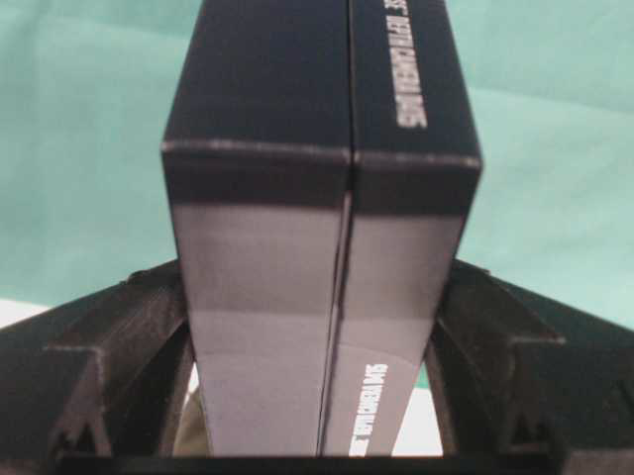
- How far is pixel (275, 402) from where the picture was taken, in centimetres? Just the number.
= 14.0
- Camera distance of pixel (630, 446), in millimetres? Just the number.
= 78
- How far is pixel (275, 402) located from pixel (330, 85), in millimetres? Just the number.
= 72
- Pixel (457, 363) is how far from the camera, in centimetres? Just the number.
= 12.9
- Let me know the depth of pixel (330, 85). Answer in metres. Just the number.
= 0.100
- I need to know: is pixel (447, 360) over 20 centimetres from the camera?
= no
